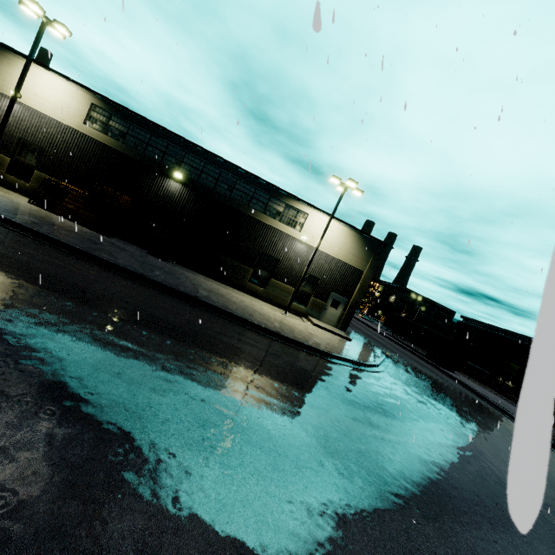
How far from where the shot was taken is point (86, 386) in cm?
449

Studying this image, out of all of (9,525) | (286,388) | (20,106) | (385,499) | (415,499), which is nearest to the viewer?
(9,525)

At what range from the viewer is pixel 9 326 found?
16.6ft

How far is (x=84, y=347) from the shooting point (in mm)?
5469

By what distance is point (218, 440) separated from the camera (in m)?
4.69

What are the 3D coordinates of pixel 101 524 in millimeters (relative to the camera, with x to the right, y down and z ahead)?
(-1762, 2476, 2785)

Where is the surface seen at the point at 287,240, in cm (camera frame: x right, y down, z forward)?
(74, -275, 2072)

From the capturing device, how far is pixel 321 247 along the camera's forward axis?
2114 centimetres

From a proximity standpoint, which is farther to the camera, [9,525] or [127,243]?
[127,243]

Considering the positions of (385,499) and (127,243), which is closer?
(385,499)

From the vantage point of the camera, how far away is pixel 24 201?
54.3 feet

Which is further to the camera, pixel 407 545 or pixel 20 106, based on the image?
pixel 20 106

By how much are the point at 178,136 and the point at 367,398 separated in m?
19.2

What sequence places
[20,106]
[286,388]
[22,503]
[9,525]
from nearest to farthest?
[9,525], [22,503], [286,388], [20,106]

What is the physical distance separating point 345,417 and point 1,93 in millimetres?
26272

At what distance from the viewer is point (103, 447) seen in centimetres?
359

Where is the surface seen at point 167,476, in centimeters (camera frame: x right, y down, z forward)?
(-143, 260, 362)

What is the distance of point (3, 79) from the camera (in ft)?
56.3

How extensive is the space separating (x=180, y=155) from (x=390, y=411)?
19.4m

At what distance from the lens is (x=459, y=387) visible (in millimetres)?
25266

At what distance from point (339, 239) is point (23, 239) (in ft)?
58.9

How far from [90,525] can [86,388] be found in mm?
2190

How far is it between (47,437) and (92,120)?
21387 mm
